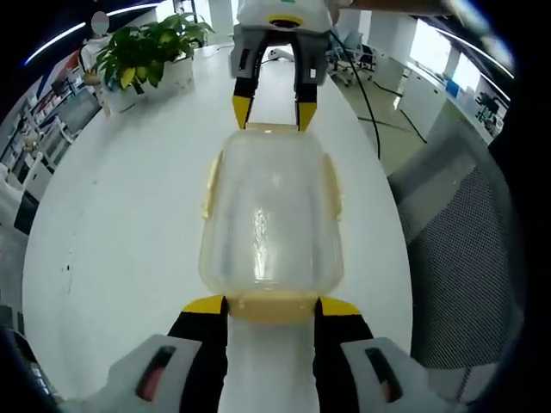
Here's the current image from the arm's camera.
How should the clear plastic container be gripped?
Hold it gently by its opposite edges and keep it level, without squeezing hard enough to bend it.

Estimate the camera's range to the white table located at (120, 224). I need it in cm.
~22.3 centimeters.

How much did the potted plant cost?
The photo can't show what the plant cost.

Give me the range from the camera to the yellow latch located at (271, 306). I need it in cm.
~10.6 centimeters.

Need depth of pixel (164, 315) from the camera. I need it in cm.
~16.5 centimeters.

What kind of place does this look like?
An office or lab

